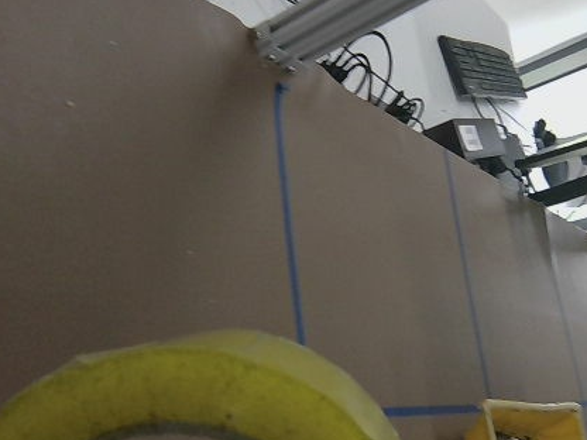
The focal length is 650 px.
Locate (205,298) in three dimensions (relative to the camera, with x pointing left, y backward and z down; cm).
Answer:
(6.6, -50.1, 5.9)

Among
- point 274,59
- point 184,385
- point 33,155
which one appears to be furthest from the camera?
point 274,59

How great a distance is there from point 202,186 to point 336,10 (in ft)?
0.745

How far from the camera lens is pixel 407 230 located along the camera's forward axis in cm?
76.6

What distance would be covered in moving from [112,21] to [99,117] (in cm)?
9.1

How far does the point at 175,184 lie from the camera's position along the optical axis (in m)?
0.520

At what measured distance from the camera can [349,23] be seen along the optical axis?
2.088 ft

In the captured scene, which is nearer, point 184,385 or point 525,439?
point 184,385

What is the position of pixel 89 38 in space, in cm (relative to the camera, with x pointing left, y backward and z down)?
(15.4, -51.2, -13.8)

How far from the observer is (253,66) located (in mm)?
648

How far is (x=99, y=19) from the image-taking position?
52.5 cm

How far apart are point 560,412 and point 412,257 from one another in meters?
0.313

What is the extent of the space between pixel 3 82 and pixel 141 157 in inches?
4.12

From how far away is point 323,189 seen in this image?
2.178 ft

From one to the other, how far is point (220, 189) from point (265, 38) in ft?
0.661

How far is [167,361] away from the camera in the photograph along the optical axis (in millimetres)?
127

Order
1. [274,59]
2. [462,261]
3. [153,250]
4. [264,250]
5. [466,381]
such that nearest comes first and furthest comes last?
[153,250]
[264,250]
[274,59]
[466,381]
[462,261]

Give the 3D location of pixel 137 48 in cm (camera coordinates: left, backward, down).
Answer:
(12.5, -54.2, -13.9)

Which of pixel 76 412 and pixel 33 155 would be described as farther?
pixel 33 155

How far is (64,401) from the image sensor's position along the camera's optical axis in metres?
0.129

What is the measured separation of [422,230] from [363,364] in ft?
0.741

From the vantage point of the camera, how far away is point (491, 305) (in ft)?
2.817

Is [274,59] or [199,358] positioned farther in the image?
[274,59]
